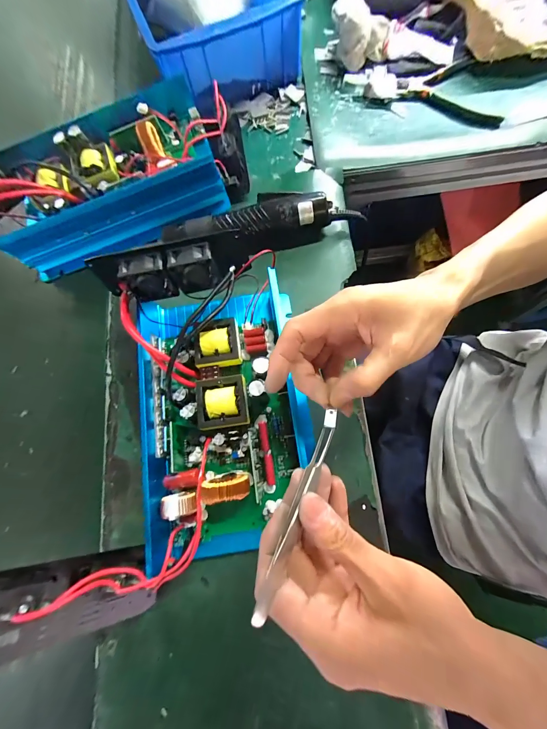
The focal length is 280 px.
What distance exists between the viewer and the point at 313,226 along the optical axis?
339 mm

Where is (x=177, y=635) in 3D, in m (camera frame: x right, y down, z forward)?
(-0.086, 0.252, 0.246)

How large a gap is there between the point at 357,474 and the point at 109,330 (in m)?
0.329

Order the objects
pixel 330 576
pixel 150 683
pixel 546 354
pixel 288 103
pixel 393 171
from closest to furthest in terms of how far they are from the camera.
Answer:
pixel 330 576 < pixel 150 683 < pixel 546 354 < pixel 393 171 < pixel 288 103

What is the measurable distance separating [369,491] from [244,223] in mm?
322

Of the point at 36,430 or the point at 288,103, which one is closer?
the point at 36,430

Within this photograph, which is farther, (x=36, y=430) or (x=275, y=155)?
(x=275, y=155)

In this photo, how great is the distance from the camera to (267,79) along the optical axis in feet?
1.400

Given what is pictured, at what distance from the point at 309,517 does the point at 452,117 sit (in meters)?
0.530

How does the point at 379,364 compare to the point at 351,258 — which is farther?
the point at 351,258

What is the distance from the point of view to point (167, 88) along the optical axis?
0.368 metres

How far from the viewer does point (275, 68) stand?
16.41 inches

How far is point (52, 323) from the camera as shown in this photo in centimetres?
36.9

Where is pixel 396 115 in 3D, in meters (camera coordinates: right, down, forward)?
(0.175, -0.341, 0.403)

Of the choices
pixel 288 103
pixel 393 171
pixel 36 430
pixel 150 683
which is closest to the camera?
pixel 150 683

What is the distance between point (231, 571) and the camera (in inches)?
10.22

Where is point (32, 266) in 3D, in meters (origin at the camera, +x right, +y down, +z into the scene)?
(-0.292, -0.116, 0.374)

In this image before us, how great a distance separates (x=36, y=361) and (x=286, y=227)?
0.336 metres

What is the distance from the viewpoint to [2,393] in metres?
0.346

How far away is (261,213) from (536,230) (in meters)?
0.264

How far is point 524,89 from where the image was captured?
0.384 m

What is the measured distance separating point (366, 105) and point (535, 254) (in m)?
0.321

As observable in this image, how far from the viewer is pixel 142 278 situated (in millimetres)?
262
